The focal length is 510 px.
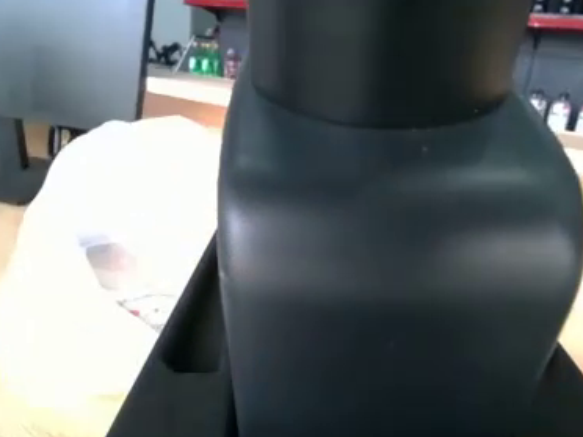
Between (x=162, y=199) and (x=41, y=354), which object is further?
(x=162, y=199)

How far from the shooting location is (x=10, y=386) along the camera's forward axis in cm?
37.7

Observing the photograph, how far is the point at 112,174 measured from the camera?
531mm

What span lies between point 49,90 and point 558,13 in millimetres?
1733

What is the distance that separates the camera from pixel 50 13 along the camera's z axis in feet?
2.47

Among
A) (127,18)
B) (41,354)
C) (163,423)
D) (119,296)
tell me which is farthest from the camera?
(127,18)

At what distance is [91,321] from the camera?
1.394 ft

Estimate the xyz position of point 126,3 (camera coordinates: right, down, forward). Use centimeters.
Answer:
(-22.7, -29.5, 72.4)

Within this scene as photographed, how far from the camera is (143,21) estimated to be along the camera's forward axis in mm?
718

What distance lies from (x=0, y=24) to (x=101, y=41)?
147mm

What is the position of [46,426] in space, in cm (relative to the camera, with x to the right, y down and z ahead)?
(-16.4, 14.0, 34.3)

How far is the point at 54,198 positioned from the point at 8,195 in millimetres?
352

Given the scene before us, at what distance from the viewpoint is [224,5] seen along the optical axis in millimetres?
2318

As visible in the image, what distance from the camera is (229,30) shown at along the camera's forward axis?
8.058 feet

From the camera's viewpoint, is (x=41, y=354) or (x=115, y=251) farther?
(x=115, y=251)

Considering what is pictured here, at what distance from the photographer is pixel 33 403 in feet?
1.19

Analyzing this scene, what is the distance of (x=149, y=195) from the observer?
0.57m

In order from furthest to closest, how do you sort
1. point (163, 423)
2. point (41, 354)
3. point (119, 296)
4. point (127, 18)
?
point (127, 18)
point (119, 296)
point (41, 354)
point (163, 423)

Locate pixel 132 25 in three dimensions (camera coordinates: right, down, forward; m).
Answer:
(-0.220, -0.267, 0.730)

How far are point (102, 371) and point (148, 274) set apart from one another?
0.19 metres

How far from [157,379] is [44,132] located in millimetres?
966

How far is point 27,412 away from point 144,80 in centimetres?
50.4

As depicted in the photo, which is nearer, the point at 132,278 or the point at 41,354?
the point at 41,354
